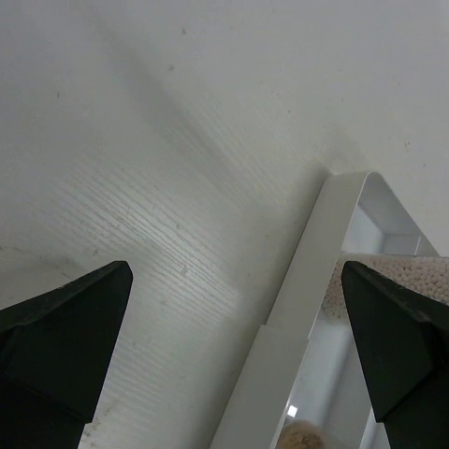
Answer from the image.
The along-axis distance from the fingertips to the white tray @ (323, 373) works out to 0.4 inches.
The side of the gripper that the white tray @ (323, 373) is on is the right.
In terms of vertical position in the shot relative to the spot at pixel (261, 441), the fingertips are further up.
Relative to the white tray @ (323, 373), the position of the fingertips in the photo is higher.
